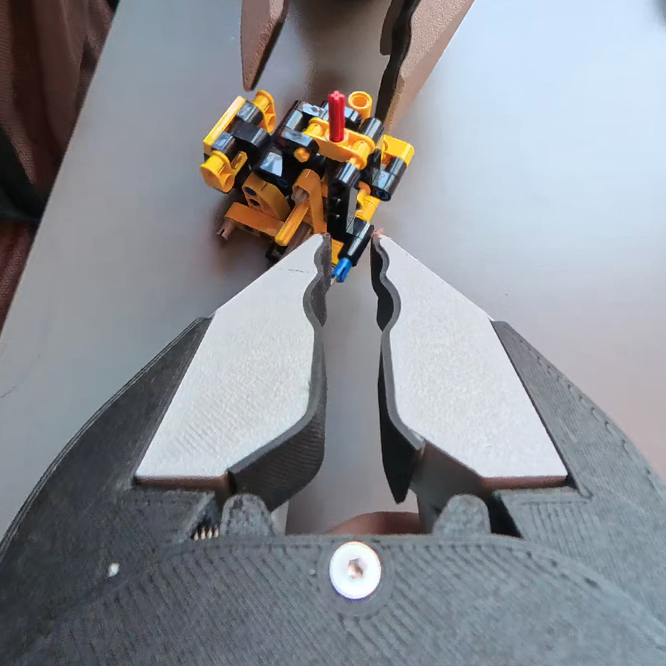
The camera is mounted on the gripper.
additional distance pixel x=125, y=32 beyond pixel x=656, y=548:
0.155 meters
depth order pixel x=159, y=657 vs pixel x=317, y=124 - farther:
Pixel x=317, y=124
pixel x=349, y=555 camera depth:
0.056 meters
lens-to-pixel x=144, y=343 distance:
0.169 meters
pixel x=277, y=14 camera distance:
0.131 meters
